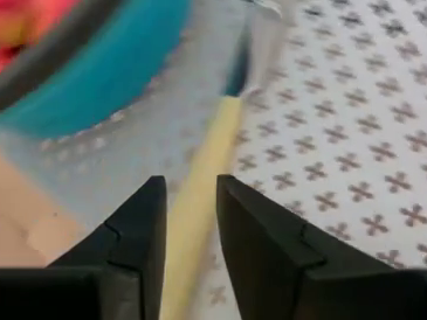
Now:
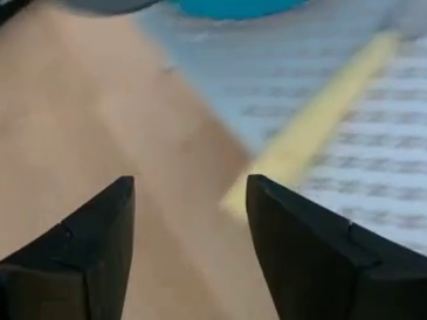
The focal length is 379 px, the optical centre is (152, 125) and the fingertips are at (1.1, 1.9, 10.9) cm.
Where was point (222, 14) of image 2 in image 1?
[72, 129]
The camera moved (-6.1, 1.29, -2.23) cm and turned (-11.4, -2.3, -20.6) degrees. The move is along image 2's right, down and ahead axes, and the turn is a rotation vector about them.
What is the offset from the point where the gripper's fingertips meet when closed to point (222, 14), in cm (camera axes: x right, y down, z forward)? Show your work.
Match in image 1: (72, 129)
Lens distortion: small
Without the rotation = (72, 129) rotated by (11.4, 2.3, 20.6) degrees = (103, 28)
Parallax in x = 103 - 222 = -119 px
Pixels from centre = 103 - 152 = -49 px
Depth = (focal length × move right - pixels from centre × move ahead) / parallax = (379 × (-6.1) - (-49) × (-2.23)) / (-119) = (-2311.9 - 109.27) / (-119) = -2421.17 / (-119) = 20.3 cm
Right of the camera = (x - centre x) × depth / focal length = (222 - 152) × 20.3 / 379 = 3.7 cm
Down from the camera = (y - centre y) × depth / focal length = (14 - 125) × 20.3 / 379 = -5.9 cm
From the fingertips = (right, down, depth) - fingertips = (3.7, -5.9, 20.3) - (1.1, 1.9, 10.9) = (2.6, -7.8, 9.4) cm
Would closing now pinch that exact spot? no
